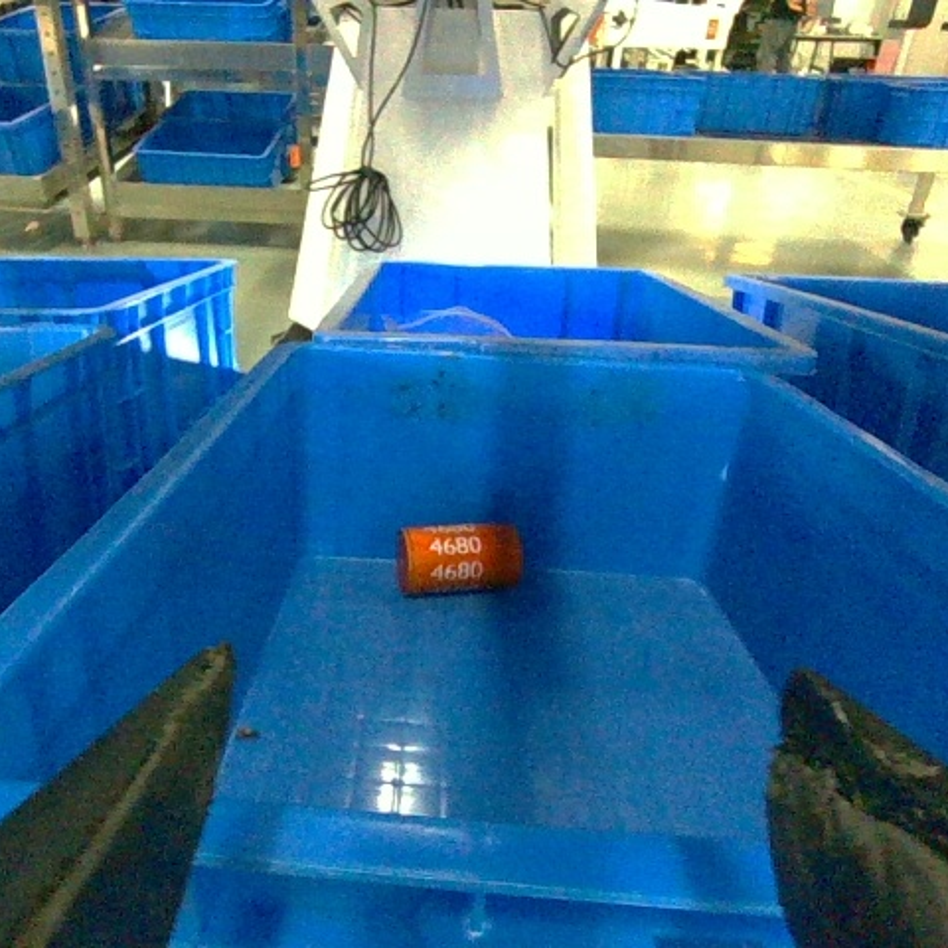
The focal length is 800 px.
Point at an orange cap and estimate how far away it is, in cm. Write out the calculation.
Pixel: (461, 557)
Endpoints: (400, 562), (522, 555)
Span in the image = sqrt((522 - 400)^2 + (562 - 555)^2) = 122 px
Real span ≈ 8.5 cm
Depth = focal length * real span / span in the image = 800 * 8.5 / 122 = 55.7 cm
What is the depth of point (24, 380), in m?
0.445
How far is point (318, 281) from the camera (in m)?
1.350
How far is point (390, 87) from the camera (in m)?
1.206
